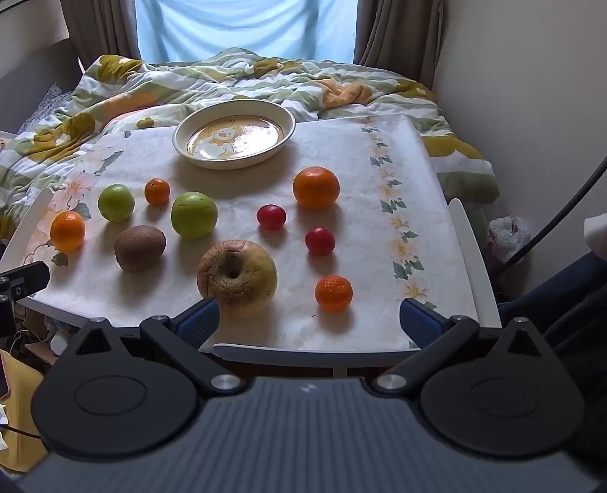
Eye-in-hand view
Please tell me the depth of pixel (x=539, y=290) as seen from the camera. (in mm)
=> 337
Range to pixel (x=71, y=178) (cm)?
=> 37.6
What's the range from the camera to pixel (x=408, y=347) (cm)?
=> 23.7
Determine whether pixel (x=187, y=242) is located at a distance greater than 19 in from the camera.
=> Nope
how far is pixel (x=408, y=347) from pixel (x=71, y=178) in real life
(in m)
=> 0.581
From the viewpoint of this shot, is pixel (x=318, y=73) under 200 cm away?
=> Yep
